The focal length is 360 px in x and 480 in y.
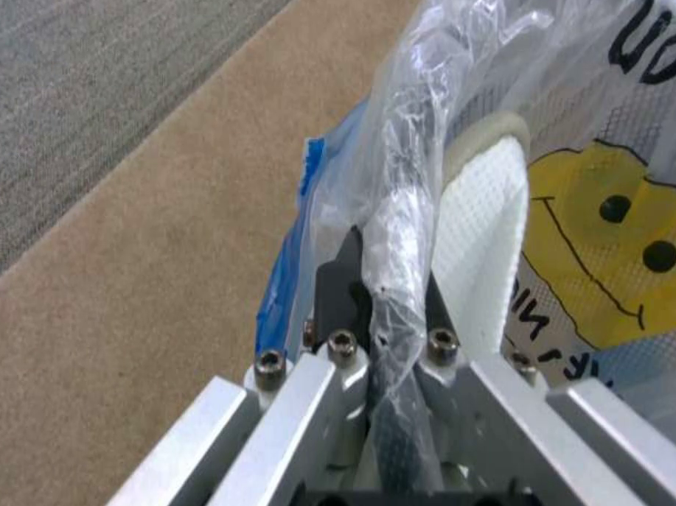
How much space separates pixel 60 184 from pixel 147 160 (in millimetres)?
102

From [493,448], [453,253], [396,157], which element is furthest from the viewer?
[453,253]

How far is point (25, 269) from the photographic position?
0.39 m

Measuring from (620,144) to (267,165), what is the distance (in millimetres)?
421

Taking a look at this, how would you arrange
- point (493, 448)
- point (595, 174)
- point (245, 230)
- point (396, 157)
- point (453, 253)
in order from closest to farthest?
point (493, 448) → point (396, 157) → point (453, 253) → point (595, 174) → point (245, 230)

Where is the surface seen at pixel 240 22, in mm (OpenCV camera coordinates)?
(-174, -309, 641)

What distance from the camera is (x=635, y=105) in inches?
6.47

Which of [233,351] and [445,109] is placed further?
[233,351]

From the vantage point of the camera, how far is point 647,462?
0.06 meters

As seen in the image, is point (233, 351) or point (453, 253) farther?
point (233, 351)

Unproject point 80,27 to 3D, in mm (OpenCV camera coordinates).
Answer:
(-401, -264, 554)

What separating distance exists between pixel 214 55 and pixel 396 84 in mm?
558

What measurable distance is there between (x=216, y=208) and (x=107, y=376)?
0.19 m

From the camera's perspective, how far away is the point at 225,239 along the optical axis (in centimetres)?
45.4

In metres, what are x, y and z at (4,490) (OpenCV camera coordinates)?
(-0.292, 0.156, 0.306)

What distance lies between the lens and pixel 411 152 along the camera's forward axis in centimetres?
11.5

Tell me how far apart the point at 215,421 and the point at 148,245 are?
16.19 inches

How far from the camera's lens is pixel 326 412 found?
3.22 inches

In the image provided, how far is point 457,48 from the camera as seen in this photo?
13.1 cm

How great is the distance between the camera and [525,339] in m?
0.25

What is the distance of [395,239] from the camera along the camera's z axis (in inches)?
4.18

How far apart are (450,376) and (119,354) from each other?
1.267 feet
